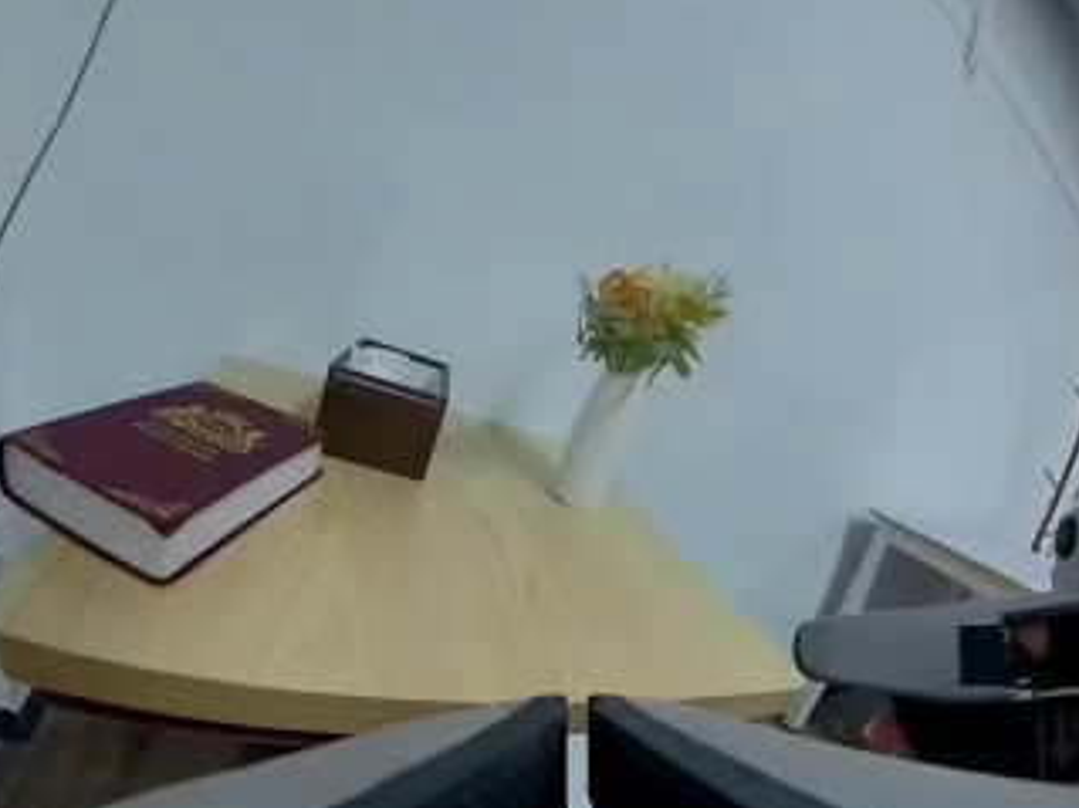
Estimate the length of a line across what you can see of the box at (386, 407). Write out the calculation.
Physical size: about 12.7 cm
Endpoints: (321, 389), (442, 424)
Size in pixels = sqrt((442 - 321)^2 + (424 - 389)^2) = 126 px
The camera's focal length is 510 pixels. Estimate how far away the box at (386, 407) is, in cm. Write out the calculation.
Distance from the camera = focal length * physical size / size in pixels = 510 * 12.7 / 126 = 51.4 cm
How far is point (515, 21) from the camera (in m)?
0.64
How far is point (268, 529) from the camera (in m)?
0.35
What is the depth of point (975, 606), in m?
0.13
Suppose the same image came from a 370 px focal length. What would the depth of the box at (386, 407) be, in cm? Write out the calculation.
Distance from the camera = focal length * physical size / size in pixels = 370 * 12.7 / 126 = 37.3 cm
